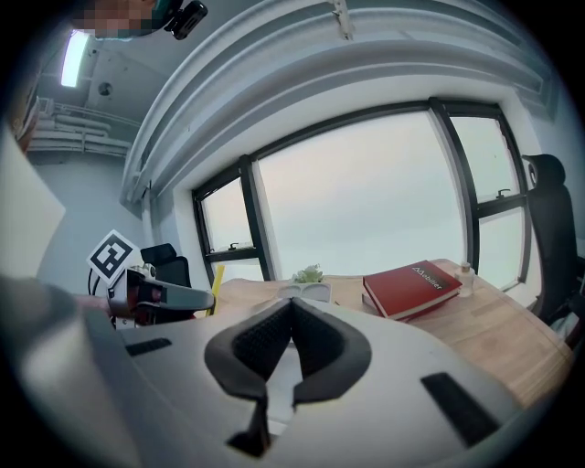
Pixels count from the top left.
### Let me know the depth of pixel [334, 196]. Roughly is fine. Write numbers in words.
thirty-seven inches

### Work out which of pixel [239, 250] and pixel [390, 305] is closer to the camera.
pixel [390, 305]

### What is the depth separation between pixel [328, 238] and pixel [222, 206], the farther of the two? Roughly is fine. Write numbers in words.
thirteen inches

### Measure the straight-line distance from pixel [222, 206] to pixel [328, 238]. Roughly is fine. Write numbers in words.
forty-four inches

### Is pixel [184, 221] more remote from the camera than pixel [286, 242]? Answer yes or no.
yes

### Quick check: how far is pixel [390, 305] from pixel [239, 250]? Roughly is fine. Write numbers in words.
fifty inches

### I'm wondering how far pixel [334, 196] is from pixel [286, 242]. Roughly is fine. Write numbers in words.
twenty-one inches

